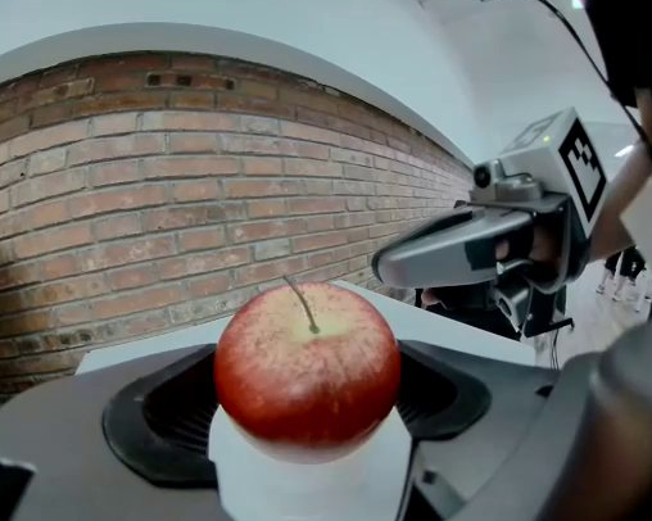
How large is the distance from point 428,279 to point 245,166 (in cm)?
49.3

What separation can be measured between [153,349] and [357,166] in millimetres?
848

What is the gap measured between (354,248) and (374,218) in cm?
16.7

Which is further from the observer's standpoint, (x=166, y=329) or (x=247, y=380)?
(x=166, y=329)

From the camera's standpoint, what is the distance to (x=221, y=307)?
1.510ft

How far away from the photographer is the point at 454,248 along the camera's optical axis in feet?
0.341

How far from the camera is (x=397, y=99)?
59.5cm

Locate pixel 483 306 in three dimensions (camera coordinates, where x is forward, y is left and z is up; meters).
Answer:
(0.161, -0.153, -0.044)

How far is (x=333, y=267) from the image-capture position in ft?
2.278

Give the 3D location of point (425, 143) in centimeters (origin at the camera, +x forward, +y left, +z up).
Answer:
(106.5, -64.8, 74.3)

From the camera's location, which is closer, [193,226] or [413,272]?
[413,272]

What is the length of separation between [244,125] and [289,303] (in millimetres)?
540

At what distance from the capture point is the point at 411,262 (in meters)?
0.117

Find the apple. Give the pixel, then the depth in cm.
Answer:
(309, 366), 5.2 cm

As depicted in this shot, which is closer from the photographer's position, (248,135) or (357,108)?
(248,135)

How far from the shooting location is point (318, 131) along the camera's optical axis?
560 mm

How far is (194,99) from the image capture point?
318 millimetres

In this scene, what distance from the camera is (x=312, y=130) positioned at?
21.47 inches
